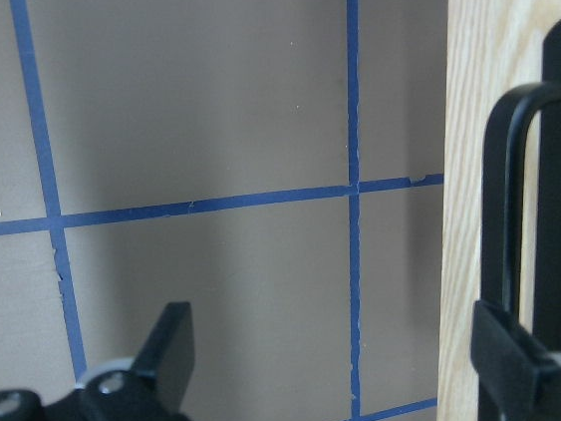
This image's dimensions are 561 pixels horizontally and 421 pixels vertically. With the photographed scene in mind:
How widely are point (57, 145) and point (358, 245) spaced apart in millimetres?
259

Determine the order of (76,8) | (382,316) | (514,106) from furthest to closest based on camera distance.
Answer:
(382,316), (76,8), (514,106)

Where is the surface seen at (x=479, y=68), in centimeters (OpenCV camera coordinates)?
(9.6, -6.9, 22.1)

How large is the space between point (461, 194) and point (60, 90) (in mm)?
279

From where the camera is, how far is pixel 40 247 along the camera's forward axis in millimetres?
359

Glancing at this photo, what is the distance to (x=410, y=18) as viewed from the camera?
0.383 metres

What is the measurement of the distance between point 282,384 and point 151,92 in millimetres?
284

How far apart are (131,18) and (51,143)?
107mm

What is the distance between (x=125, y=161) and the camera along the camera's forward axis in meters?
0.358

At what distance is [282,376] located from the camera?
0.438m

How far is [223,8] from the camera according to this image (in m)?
0.347

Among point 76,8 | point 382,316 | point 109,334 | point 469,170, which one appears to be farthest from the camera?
point 382,316

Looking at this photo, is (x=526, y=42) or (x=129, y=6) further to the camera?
(x=129, y=6)

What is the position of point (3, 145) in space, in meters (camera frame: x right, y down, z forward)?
(-0.196, -0.046, 0.335)

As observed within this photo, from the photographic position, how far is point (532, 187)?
19.2 centimetres

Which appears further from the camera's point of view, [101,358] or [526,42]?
[101,358]

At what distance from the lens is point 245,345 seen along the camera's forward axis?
42.1cm

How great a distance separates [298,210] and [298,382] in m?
0.168

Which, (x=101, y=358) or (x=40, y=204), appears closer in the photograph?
(x=40, y=204)

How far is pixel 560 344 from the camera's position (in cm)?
17.3

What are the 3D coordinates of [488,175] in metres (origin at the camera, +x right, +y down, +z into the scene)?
(0.072, -0.012, 0.158)

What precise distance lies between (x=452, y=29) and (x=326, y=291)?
0.262 metres

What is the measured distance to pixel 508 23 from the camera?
20.5cm
